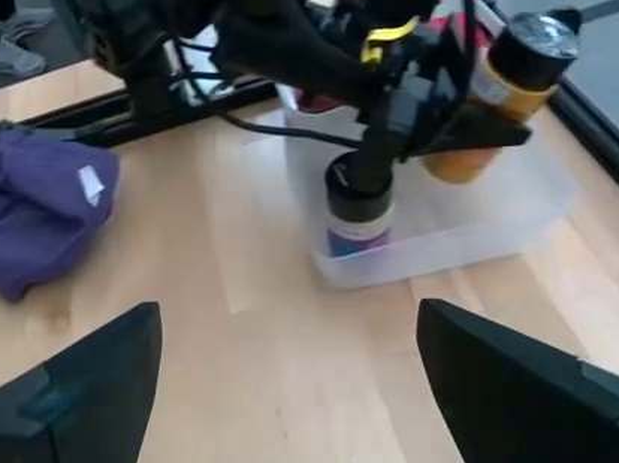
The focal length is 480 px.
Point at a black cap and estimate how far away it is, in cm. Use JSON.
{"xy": [533, 53], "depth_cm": 25.8}
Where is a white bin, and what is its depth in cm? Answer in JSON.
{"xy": [443, 215], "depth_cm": 42.2}
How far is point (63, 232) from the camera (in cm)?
45.4
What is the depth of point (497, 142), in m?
0.306
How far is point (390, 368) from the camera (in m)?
0.360
